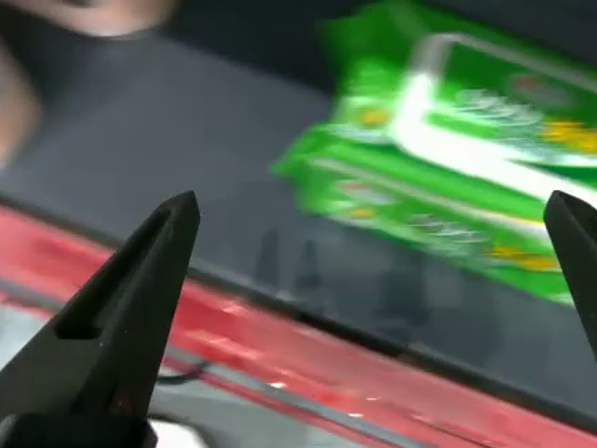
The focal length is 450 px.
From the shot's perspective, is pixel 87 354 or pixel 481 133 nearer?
pixel 87 354

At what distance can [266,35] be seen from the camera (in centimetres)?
31.2

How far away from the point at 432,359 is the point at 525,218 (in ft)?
0.317

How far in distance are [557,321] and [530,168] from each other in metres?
0.110

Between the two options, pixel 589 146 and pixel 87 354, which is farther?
pixel 589 146

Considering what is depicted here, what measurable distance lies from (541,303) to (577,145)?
102 mm

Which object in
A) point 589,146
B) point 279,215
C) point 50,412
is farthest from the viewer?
point 279,215

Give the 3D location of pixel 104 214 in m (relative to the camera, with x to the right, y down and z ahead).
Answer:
(-0.112, -0.006, 0.270)

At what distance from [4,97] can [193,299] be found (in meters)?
0.156

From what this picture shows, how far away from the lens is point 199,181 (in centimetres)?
27.7

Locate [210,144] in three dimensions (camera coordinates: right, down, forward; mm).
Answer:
(-55, -50, 287)

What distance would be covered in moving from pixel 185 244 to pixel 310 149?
97 millimetres

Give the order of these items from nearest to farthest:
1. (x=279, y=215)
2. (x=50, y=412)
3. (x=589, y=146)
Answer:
1. (x=50, y=412)
2. (x=589, y=146)
3. (x=279, y=215)

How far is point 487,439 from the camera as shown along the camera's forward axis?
0.796 feet

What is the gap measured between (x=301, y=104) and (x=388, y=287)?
0.131 m

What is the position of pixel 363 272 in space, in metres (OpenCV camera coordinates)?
(0.038, 0.028, 0.260)

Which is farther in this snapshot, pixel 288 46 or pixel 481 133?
pixel 288 46

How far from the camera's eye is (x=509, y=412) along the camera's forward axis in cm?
23.8

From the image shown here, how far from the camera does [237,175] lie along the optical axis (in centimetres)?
28.0

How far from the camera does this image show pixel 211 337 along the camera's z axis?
264 millimetres

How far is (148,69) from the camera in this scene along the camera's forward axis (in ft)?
0.990

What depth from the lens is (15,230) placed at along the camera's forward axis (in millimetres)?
277

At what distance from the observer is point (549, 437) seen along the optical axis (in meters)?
0.235
